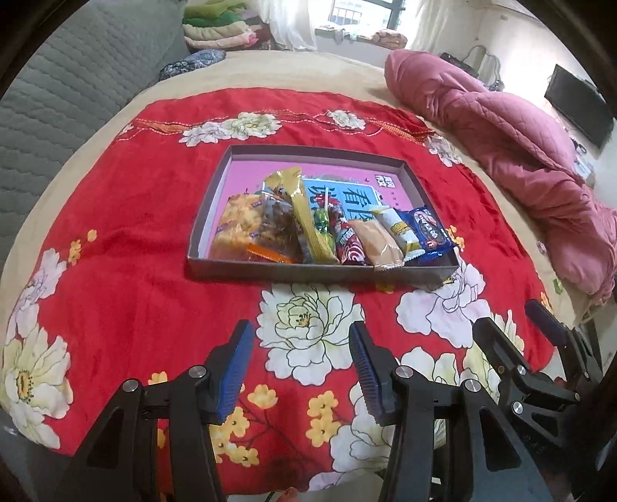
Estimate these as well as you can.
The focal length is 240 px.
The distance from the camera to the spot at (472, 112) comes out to 0.490 m.
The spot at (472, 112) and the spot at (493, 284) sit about 0.611 m from each other.
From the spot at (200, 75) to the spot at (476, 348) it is 1.178 m.
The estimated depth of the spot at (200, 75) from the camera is 0.683 m.
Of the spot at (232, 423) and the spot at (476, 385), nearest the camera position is the spot at (476, 385).
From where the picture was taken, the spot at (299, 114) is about 0.460 m away.
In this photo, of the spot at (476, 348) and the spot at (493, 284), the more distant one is the spot at (493, 284).
